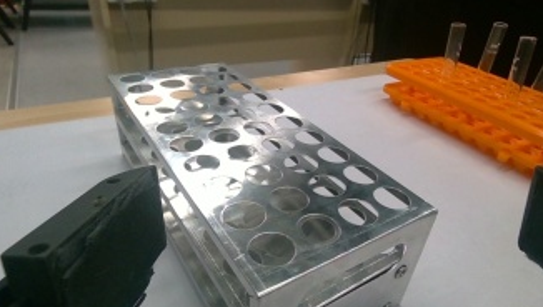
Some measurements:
Question: distance the metal rack at (267, 197) and the orange rack at (508, 110)
(in m)
Answer: 0.316

Question: How far does pixel (438, 271) sit from pixel (503, 29) in m?
Answer: 0.313

Question: How far is the orange rack at (508, 110) from me, looking through this camera in m?
Answer: 0.355

Question: For my depth test, please say which of pixel (503, 29) and the metal rack at (267, 197) is the farther object.
Answer: pixel (503, 29)

Question: What's the z-distance of pixel (405, 27) from the camera in m?
Answer: 1.476

Question: Determine the distance from pixel (325, 254) to pixel (488, 196). (in m)
Answer: 0.239

Question: Depth reading at pixel (527, 179) in m?
Answer: 0.334

Question: Next, the distance between pixel (527, 179) and pixel (405, 27). (in m)
Answer: 1.301

